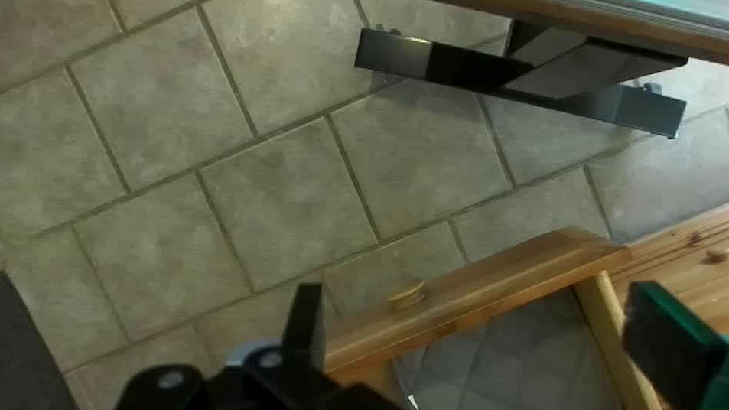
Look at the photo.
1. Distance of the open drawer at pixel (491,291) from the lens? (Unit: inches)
19.2 in
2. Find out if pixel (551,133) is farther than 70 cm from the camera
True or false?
true
